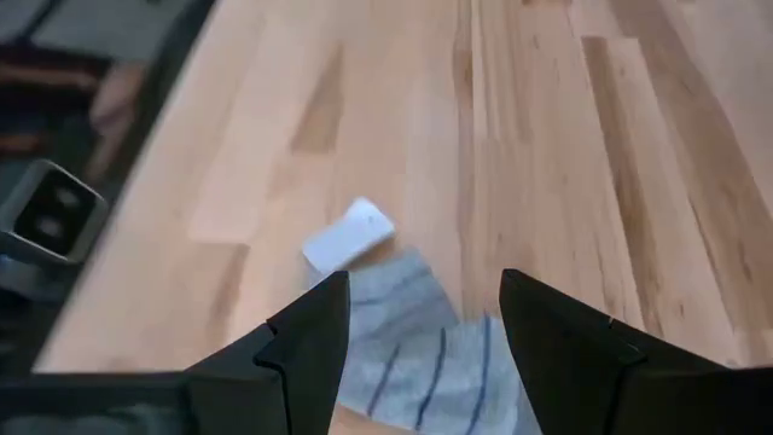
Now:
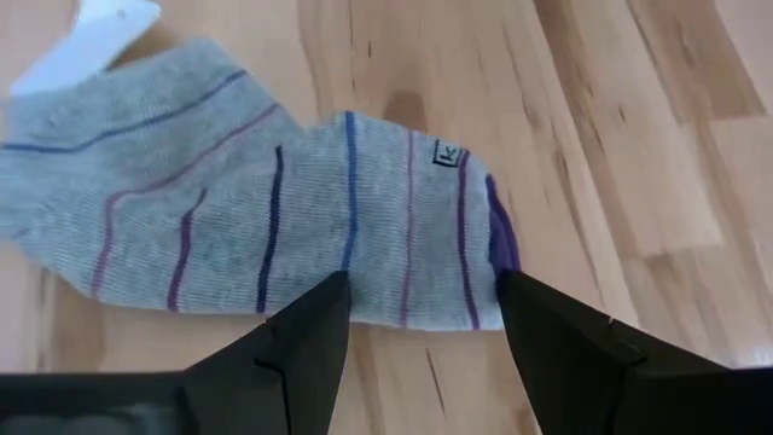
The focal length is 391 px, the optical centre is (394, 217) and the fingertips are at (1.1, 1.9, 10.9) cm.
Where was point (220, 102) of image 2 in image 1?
[413, 286]
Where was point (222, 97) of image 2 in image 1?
[415, 284]
